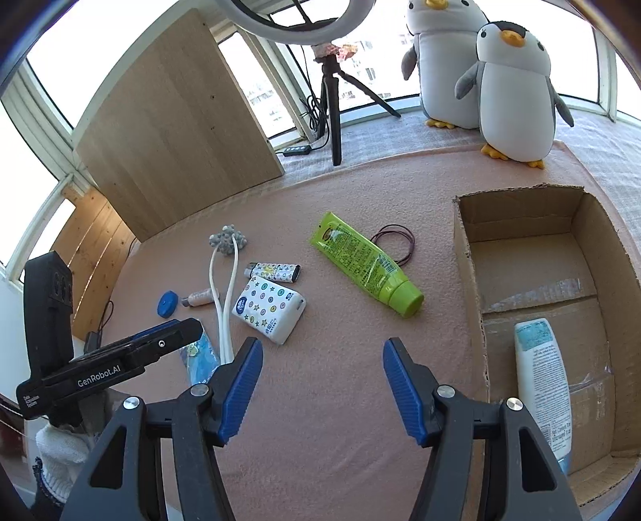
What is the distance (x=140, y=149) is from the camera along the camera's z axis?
1.313ft

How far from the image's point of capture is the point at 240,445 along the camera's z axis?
0.207 meters

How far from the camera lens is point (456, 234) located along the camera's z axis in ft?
0.645

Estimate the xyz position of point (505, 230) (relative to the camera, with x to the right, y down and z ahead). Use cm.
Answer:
(18.3, -4.8, 19.4)

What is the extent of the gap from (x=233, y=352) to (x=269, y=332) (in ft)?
0.242

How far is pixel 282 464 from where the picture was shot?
0.601ft

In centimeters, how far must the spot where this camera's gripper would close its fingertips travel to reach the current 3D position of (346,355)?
10.0

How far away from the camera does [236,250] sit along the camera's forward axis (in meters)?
0.326

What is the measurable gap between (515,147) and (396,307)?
281 mm

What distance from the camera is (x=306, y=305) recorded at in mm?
267

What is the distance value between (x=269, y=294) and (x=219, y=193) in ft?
1.147

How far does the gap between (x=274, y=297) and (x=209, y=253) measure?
225mm

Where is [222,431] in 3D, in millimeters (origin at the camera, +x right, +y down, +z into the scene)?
(-30, 46, 59)

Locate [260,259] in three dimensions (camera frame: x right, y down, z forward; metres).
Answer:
(-0.085, -0.026, 0.338)

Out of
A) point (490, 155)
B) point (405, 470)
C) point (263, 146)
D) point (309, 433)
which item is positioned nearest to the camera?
point (405, 470)

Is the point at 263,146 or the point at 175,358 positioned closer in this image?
the point at 175,358

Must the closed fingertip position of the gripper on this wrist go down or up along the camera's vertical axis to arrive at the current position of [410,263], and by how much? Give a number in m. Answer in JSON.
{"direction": "up", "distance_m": 0.052}

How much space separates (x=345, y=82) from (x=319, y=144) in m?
0.151

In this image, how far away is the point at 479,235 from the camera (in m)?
0.209

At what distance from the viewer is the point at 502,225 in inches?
7.52

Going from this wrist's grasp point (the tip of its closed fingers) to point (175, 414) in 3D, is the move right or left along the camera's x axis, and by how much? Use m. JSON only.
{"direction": "left", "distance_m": 0.047}

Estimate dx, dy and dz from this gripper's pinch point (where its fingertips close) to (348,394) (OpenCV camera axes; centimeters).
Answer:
(2.3, 6.6, 7.1)

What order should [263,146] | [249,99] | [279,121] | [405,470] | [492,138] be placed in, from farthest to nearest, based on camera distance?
1. [279,121]
2. [249,99]
3. [263,146]
4. [492,138]
5. [405,470]

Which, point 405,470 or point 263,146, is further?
point 263,146

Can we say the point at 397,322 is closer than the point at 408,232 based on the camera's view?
Yes

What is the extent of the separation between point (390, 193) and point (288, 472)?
341mm

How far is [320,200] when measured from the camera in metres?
0.354
